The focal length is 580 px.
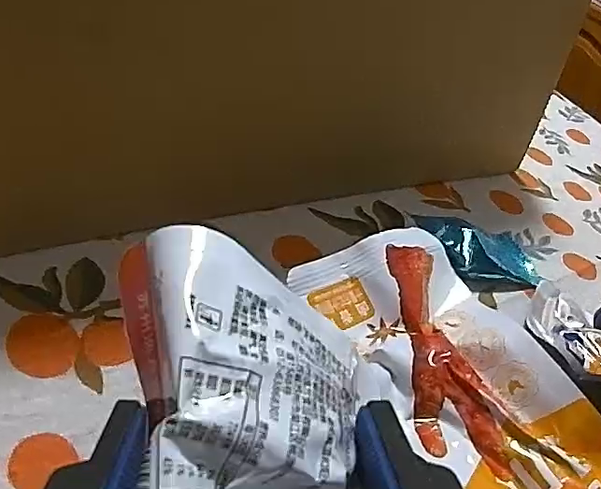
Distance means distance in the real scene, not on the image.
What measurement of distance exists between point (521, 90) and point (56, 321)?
0.789ft

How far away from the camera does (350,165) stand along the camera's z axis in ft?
0.828

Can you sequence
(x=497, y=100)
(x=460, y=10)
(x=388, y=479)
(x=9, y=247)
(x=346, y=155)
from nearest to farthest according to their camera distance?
(x=388, y=479)
(x=9, y=247)
(x=460, y=10)
(x=346, y=155)
(x=497, y=100)

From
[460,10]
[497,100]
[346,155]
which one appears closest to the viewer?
[460,10]

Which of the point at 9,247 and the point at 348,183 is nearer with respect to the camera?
the point at 9,247

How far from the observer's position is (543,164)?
348mm

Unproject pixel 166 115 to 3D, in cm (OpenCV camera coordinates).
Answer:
(-4.5, -4.4, 18.8)

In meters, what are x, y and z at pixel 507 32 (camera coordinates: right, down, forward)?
(0.095, -0.097, 0.238)

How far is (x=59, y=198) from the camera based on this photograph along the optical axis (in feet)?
0.623

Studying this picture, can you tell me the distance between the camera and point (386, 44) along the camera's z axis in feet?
0.694

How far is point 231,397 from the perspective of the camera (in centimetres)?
9.7

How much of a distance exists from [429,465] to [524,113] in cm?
24.3

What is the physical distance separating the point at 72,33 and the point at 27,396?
0.357 feet

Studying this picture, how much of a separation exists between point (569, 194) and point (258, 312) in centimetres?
27.6

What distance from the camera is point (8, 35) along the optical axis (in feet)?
0.463

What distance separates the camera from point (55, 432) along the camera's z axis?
0.147m

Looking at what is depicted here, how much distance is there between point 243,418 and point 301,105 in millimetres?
145

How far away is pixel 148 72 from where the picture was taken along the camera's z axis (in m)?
0.173

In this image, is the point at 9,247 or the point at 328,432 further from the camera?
the point at 9,247

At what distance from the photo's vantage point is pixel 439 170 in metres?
0.288

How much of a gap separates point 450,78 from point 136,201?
0.473ft

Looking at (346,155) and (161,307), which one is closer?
(161,307)

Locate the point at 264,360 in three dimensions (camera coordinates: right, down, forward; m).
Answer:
(-0.007, 0.022, 0.106)
